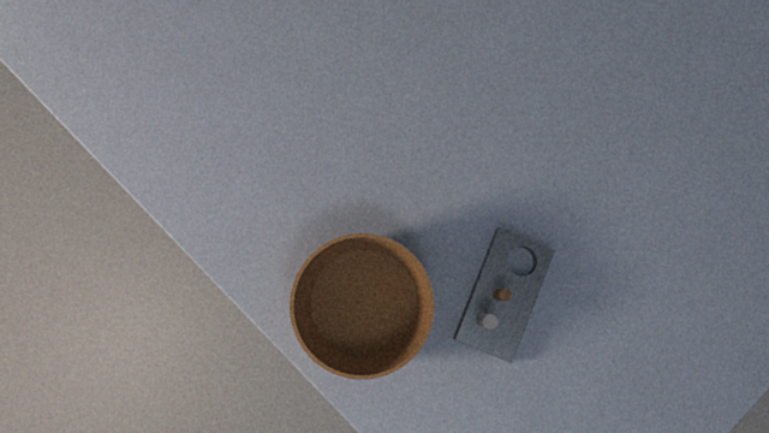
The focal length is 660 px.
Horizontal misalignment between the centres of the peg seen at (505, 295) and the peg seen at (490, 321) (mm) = 29
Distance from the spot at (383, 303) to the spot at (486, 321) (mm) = 111
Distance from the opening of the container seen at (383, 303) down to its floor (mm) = 78
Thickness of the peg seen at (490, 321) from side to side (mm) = 14
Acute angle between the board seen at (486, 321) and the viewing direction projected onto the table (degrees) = 18
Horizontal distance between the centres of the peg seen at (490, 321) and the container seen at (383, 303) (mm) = 118
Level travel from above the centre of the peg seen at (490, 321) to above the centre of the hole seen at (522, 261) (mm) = 70
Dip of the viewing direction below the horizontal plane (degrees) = 84
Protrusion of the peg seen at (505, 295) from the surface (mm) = 39
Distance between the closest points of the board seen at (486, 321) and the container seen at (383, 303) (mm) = 37
